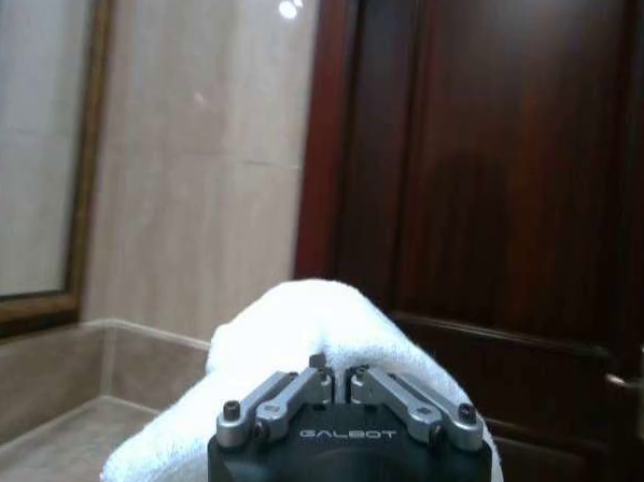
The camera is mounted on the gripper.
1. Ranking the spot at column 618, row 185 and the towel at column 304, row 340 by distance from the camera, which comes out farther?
the spot at column 618, row 185
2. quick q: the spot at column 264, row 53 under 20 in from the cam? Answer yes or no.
no
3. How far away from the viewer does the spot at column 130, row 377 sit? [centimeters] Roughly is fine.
about 70 cm
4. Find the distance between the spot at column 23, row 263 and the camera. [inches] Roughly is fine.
about 30 in
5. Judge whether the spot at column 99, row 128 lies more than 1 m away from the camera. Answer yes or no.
no
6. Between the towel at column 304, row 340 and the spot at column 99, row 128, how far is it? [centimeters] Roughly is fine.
about 68 cm
